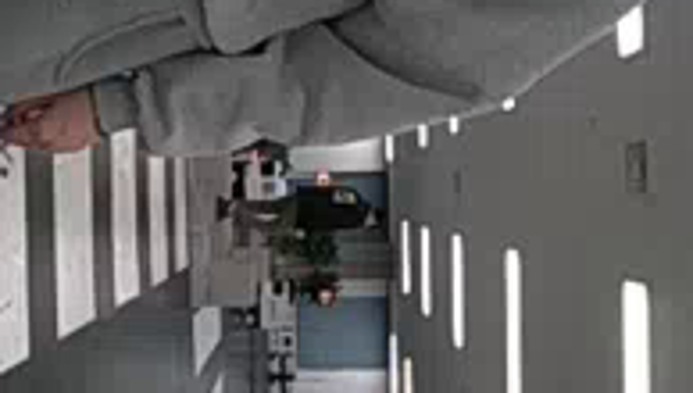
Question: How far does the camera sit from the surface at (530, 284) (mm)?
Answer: 6077 mm

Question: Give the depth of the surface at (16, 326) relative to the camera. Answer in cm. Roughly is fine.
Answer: 256 cm

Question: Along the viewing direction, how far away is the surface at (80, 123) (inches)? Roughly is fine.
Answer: 32 in

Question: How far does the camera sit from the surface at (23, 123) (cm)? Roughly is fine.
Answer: 81 cm

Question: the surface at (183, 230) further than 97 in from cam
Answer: Yes

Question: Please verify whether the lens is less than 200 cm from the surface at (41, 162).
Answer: No

